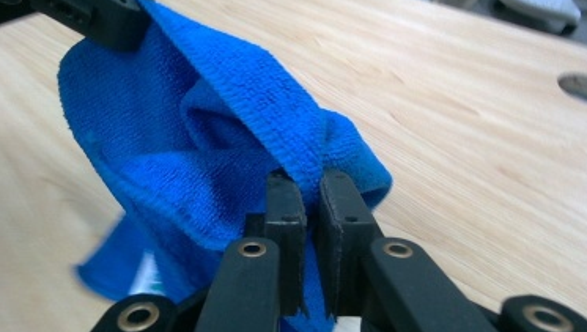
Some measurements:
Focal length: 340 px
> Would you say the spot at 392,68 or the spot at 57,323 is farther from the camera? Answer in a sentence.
It would be the spot at 392,68.
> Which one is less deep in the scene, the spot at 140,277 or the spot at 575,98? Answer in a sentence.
The spot at 140,277 is closer.
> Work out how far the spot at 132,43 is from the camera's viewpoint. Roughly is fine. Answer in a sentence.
I'd say 14 centimetres.
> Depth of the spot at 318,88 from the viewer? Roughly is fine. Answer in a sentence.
I'd estimate 32 centimetres.
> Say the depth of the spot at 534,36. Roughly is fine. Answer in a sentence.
It's about 40 centimetres away.
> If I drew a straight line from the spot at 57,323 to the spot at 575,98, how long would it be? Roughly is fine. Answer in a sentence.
The distance is about 43 centimetres.
